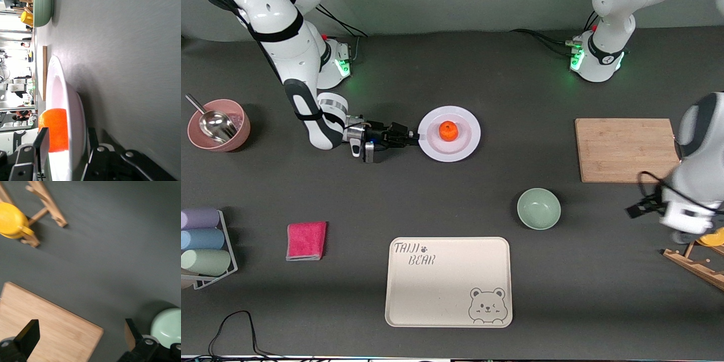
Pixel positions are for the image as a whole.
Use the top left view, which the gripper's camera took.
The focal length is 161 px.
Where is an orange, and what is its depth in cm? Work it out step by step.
Position in the image: (54, 128)
Edge pixels: (51, 109), (54, 152)
Size in the image = √((54 − 51)² + (152 − 109)²) = 43 px
Actual size ≈ 5.5 cm
Depth = focal length × actual size / size in the image = 161 × 5.5 / 43 = 20.6 cm
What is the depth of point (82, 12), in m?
0.222
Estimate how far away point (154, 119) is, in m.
0.098
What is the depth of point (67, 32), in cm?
30.5
